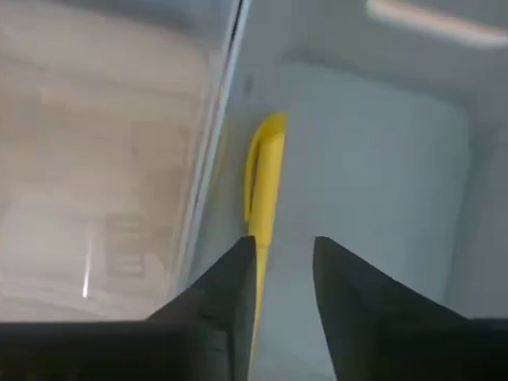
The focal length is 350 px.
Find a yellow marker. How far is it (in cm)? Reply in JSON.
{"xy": [265, 174], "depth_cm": 15.6}
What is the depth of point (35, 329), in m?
0.04
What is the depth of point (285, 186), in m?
0.17
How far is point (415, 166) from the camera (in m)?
0.18
